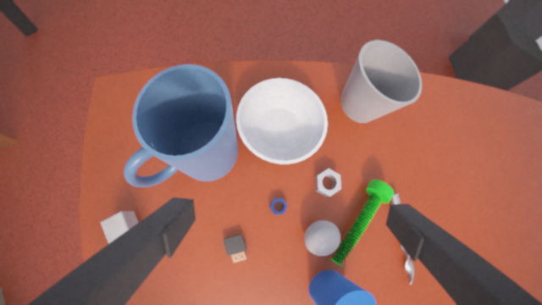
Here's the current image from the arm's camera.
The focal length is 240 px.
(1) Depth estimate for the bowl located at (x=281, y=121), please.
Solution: 26.6 centimetres
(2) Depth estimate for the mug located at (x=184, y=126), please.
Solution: 24.0 centimetres
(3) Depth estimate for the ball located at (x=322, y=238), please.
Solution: 21.0 centimetres
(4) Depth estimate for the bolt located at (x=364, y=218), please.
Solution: 23.2 centimetres
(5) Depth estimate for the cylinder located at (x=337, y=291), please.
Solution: 17.6 centimetres
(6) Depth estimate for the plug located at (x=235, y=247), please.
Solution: 22.6 centimetres
